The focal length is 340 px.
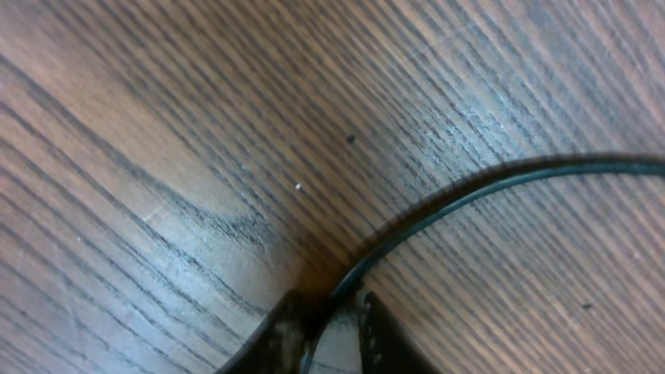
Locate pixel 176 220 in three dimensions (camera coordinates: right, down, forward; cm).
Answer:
(-4.2, 0.9, 8.9)

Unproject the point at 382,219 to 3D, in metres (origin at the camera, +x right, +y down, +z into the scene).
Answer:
(0.013, 0.009, 0.090)

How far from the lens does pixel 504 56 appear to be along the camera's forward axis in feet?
0.27

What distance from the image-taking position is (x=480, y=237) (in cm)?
9.1

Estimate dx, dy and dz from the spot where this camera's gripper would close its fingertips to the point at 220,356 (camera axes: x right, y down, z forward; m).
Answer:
(-0.032, 0.015, 0.002)

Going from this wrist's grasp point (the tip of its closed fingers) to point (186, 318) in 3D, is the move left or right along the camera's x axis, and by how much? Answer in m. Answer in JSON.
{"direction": "left", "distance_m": 0.041}

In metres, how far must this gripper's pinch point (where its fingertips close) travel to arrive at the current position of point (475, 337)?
0.04

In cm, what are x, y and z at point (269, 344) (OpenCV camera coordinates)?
(-1.2, 2.9, 6.3)

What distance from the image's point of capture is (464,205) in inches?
3.52

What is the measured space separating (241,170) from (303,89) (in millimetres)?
26

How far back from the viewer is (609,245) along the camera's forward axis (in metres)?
0.09

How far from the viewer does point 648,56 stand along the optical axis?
0.08 m

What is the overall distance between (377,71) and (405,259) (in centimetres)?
5.0

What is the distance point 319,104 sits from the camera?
0.08 meters

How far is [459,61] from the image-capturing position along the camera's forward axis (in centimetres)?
8.2

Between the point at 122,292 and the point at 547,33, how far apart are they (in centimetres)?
13.0

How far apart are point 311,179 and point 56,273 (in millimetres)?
75

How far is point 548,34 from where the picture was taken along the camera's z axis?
0.08 meters

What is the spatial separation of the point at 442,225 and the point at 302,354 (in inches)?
2.13

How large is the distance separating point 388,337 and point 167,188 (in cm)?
6.5

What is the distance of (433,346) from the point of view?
9.8 cm
